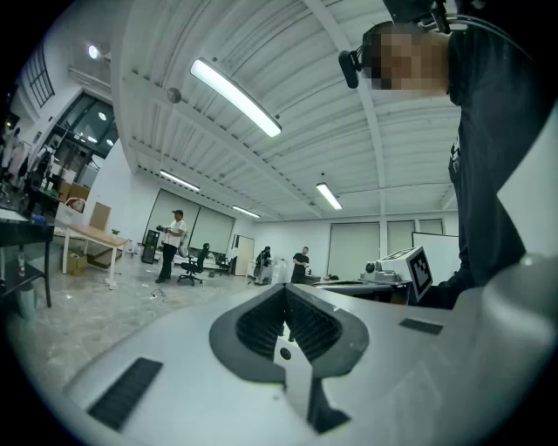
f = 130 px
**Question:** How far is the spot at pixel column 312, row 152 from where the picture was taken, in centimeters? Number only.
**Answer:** 204.8

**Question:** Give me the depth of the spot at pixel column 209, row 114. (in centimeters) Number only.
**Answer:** 147.8

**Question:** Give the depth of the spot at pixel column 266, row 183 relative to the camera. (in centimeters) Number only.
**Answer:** 321.9

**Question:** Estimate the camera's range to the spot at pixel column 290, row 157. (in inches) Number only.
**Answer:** 88.7

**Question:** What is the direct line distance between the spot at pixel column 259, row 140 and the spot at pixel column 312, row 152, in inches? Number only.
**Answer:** 35.6

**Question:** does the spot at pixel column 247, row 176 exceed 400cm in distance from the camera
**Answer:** no

